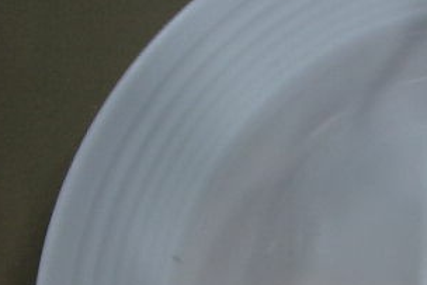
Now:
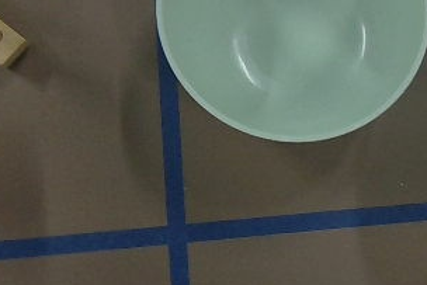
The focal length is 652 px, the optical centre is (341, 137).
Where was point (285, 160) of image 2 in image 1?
out of view
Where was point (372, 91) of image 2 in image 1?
out of view
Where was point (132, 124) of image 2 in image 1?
out of view
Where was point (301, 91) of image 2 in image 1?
out of view
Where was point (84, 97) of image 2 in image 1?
out of view
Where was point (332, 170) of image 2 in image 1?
out of view
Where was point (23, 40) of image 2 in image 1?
out of view
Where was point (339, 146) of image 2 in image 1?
out of view
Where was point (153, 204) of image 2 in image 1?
out of view
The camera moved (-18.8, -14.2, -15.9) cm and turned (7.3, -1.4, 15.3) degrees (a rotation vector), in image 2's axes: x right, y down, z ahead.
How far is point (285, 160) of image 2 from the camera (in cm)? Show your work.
In image 1: out of view, so can't triangulate
Depth ~ 36.7 cm
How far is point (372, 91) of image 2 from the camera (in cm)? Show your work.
In image 1: out of view, so can't triangulate
Depth ~ 33.3 cm
